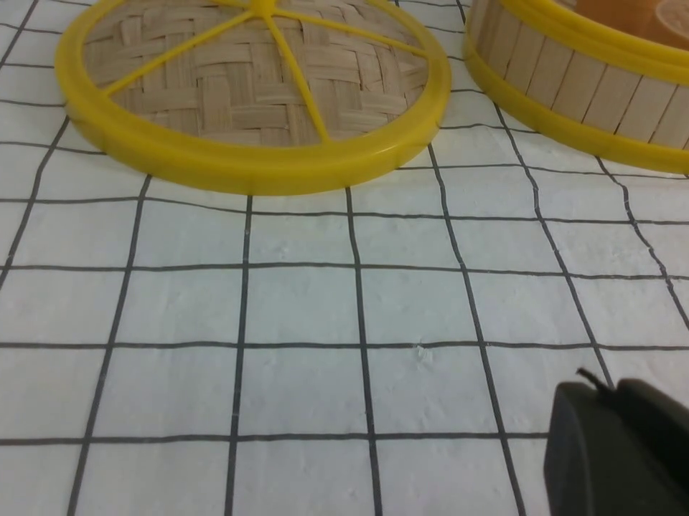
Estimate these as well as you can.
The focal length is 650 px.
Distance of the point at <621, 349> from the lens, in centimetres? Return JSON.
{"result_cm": 27.1}

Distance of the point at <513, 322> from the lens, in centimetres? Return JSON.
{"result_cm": 27.5}

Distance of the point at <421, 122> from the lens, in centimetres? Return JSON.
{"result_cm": 35.5}

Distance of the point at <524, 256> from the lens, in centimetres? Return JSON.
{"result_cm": 30.6}

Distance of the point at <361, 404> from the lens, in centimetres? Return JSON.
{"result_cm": 23.7}

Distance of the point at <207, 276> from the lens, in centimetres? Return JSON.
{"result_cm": 27.4}

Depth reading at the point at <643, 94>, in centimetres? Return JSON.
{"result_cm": 34.6}

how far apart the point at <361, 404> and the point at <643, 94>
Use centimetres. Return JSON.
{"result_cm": 23.5}

